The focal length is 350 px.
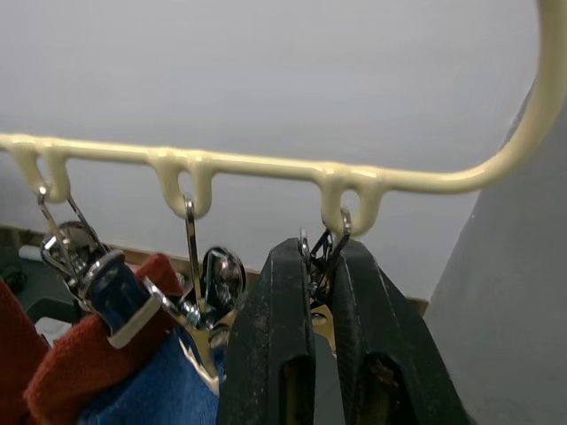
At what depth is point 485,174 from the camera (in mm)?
80

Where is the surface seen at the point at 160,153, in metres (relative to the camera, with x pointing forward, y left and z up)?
(0.092, 0.033, 0.015)

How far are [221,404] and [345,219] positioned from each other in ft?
0.171

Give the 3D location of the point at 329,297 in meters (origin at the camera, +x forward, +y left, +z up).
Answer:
(0.088, -0.012, -0.022)

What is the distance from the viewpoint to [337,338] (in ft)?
0.253

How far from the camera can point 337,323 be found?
3.06 inches

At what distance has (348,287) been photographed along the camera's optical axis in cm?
7.6

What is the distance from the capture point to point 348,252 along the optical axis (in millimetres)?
84

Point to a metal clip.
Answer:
(324, 243)

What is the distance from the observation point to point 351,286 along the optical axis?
75 mm

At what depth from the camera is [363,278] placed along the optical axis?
3.02 inches

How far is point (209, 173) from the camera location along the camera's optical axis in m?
0.092
